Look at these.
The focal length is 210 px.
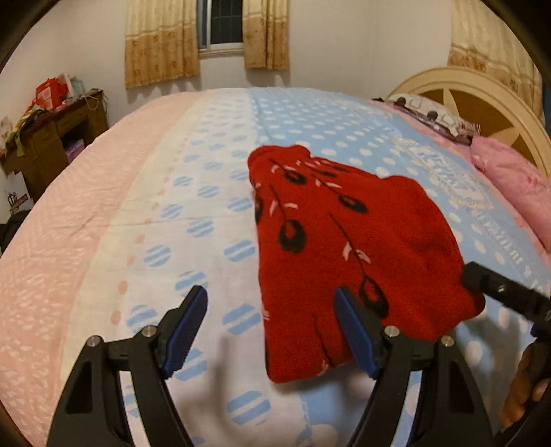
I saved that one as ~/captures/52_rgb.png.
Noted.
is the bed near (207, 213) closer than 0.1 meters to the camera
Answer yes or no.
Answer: no
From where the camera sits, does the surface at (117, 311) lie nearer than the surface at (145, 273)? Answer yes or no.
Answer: yes
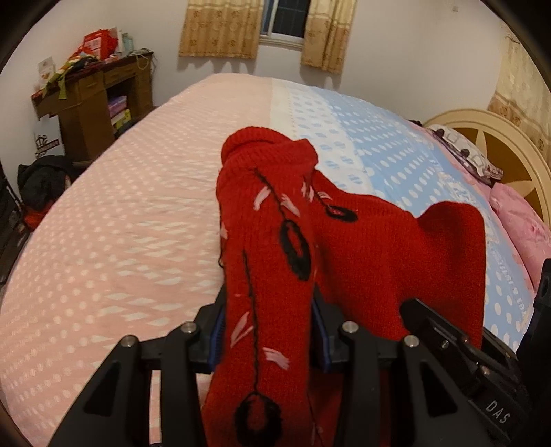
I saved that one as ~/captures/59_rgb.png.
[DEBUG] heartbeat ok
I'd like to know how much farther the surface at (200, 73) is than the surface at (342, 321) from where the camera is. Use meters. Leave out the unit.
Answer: 1.489
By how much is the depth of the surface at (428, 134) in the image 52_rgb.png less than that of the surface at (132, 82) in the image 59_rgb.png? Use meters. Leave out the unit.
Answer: 0.590
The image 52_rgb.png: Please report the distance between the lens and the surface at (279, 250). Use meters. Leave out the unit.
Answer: 0.149
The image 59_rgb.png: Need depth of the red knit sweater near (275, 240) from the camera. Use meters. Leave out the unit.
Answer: 0.104
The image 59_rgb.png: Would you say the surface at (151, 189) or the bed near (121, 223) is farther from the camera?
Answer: surface at (151, 189)
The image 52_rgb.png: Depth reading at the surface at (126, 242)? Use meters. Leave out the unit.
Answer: 0.214
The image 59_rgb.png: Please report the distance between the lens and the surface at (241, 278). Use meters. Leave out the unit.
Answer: 0.095
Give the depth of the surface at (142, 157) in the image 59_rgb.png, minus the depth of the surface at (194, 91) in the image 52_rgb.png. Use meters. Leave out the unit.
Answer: -1.285
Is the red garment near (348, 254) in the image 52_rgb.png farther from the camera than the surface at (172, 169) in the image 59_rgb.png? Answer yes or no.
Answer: no
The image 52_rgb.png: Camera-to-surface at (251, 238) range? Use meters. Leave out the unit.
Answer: 0.228
